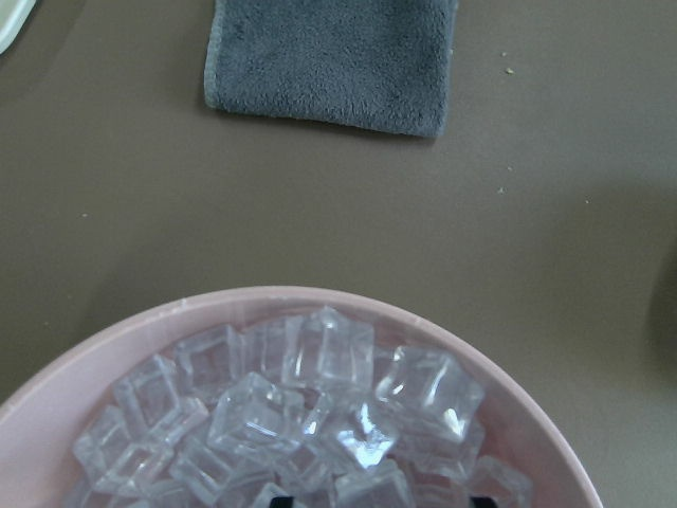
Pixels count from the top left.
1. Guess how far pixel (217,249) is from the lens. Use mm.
243 millimetres
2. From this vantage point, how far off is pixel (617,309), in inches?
9.9 inches
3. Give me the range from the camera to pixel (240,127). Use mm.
254 millimetres
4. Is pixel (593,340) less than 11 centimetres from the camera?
nope
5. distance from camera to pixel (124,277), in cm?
23.8 centimetres
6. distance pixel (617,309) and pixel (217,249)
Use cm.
20.6 centimetres
